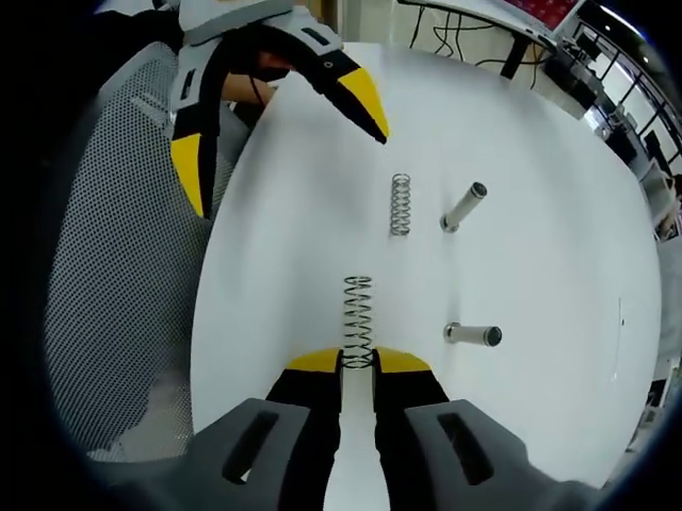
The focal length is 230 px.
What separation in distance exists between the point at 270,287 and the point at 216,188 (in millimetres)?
128

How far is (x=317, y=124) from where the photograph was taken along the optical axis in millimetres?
216

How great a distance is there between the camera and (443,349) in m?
0.150

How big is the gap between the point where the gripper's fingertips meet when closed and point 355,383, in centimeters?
3.8

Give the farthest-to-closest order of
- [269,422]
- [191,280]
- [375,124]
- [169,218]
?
[191,280], [169,218], [375,124], [269,422]

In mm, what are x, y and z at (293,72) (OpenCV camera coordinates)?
(-86, -275, 258)

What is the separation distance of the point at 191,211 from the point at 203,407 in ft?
0.623

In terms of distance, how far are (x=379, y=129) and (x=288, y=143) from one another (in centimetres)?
12.6

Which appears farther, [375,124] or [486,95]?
[486,95]

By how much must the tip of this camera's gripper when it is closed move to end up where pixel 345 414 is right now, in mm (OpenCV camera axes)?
(-7, 58, 11)

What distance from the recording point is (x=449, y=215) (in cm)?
16.8

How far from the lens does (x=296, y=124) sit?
217 millimetres

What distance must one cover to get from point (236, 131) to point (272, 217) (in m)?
0.126

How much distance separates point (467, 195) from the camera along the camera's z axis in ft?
0.442

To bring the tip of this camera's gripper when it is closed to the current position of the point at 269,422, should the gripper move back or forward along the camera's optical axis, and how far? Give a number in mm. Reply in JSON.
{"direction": "back", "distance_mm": 78}

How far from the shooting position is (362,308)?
0.160 metres

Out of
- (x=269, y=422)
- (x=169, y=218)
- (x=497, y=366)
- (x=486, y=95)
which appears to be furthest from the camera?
(x=486, y=95)

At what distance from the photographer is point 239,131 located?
0.687 ft

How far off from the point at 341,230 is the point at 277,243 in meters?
0.053

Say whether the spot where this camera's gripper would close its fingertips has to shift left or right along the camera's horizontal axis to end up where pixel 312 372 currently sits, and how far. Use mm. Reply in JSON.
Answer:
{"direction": "left", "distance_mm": 19}

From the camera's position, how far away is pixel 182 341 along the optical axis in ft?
0.583

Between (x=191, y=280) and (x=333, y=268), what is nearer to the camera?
(x=333, y=268)

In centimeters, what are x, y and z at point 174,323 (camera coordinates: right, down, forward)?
(-17.6, 7.1, 16.7)

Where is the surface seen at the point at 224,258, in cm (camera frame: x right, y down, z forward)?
(-10.8, 0.5, 17.3)

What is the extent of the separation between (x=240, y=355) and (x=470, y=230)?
0.715 feet

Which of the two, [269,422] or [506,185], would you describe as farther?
[506,185]

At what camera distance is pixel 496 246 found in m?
0.174
